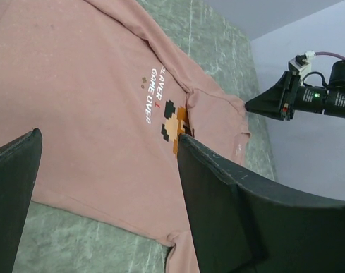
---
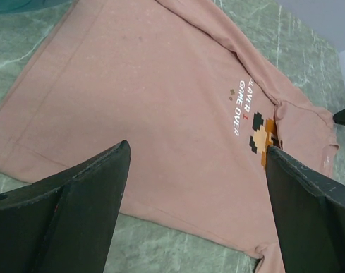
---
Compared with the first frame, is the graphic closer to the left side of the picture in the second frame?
No
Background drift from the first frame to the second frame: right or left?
Right
